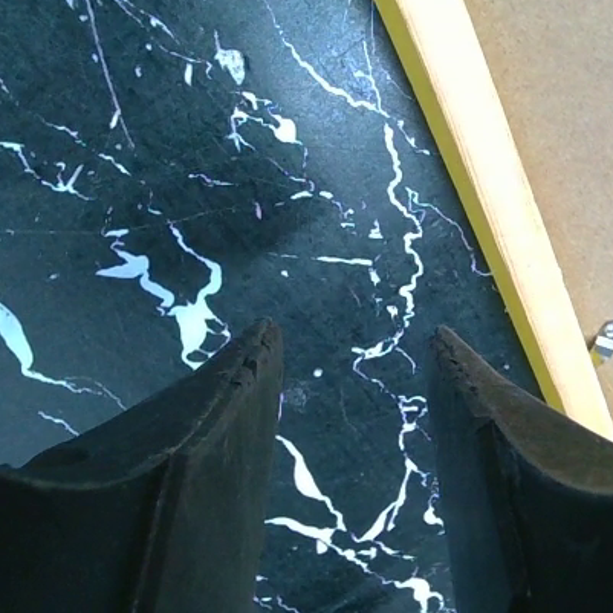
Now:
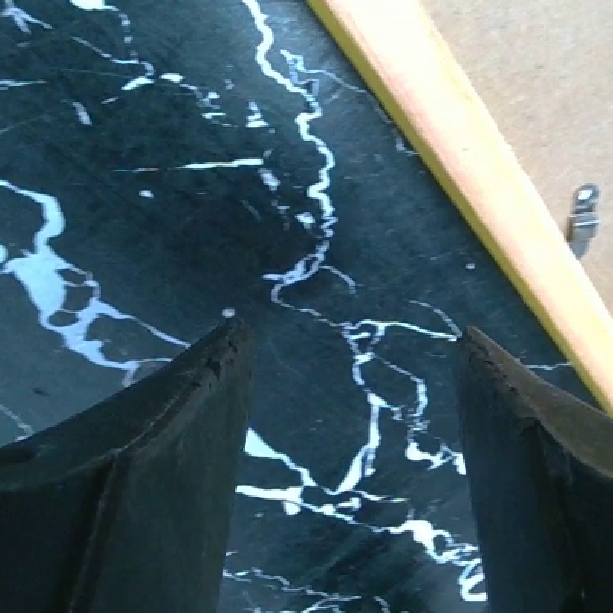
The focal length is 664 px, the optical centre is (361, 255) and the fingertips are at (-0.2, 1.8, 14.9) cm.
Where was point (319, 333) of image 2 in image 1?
[380, 401]
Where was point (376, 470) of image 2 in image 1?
[396, 526]
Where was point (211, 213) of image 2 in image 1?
[326, 294]
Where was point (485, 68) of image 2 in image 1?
[557, 212]
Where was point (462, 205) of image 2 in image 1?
[513, 310]
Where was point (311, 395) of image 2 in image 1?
[361, 451]
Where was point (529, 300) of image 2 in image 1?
[549, 396]
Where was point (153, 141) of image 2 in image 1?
[301, 236]
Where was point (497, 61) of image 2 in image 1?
[569, 212]
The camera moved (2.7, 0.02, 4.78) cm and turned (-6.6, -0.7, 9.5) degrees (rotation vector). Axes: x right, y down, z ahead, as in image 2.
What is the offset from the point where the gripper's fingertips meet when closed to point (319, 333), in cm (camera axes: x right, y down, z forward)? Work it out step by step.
Match in image 1: (380, 401)
Lens distortion: small
Corrected for the turn = (380, 401) rotated by (6.6, 0.7, -9.5) degrees = (405, 317)
Parallax in x = 405 - 319 = 86 px
Pixels from centre = 405 - 361 = 44 px
Depth = (focal length * move right - pixels from centre * move ahead) / parallax = (664 * 2.7 - 44 * 4.78) / 86 = (1792.8 - 210.32) / 86 = 1582.48 / 86 = 18.4 cm
Right of the camera = (x - centre x) * depth / focal length = (319 - 361) * 18.4 / 664 = -1.2 cm
Down from the camera = (y - centre y) * depth / focal length = (333 - 255) * 18.4 / 664 = 2.2 cm
From the fingertips = (right, down, depth) - fingertips = (-1.2, 2.2, 18.4) - (-0.2, 1.8, 14.9) = (-1.0, 0.4, 3.5) cm
Would the fingertips close on that exact spot? no
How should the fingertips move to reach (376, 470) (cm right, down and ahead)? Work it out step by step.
Match in image 1: (396, 526)
Lens distortion: small
Corrected for the turn = (396, 526) rotated by (6.6, 0.7, -9.5) degrees = (439, 431)
Parallax in x = 439 - 376 = 63 px
Pixels from centre = 439 - 361 = 78 px
Depth = (focal length * move right - pixels from centre * move ahead) / parallax = (664 * 2.7 - 78 * 4.78) / 63 = (1792.8 - 372.84) / 63 = 1419.96 / 63 = 22.5 cm
Right of the camera = (x - centre x) * depth / focal length = (376 - 361) * 22.5 / 664 = 0.5 cm
Down from the camera = (y - centre y) * depth / focal length = (470 - 255) * 22.5 / 664 = 7.3 cm
From the fingertips = (right, down, depth) - fingertips = (0.5, 7.3, 22.5) - (-0.2, 1.8, 14.9) = (0.7, 5.5, 7.6) cm
Would the fingertips close on that exact spot? no
